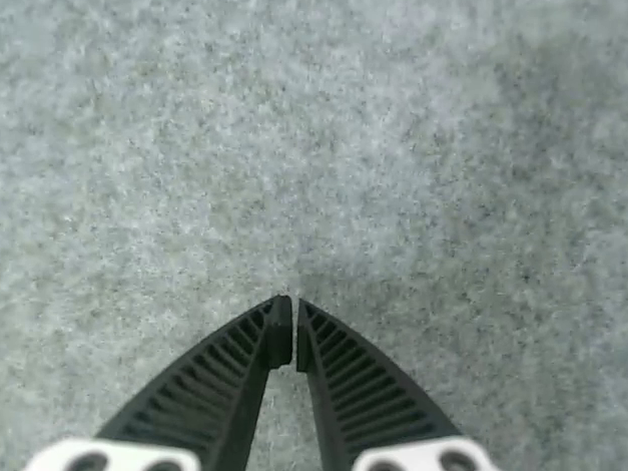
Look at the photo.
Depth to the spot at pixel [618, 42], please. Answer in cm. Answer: Around 14.4 cm.
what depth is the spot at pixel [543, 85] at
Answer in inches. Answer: The camera is 5.6 in from the spot at pixel [543, 85].
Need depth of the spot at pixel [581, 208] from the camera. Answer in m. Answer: The camera is 0.139 m from the spot at pixel [581, 208].
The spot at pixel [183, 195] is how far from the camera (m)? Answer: Close to 0.141 m.
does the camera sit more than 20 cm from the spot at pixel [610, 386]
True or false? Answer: false
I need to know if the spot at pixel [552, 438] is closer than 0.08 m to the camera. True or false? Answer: false
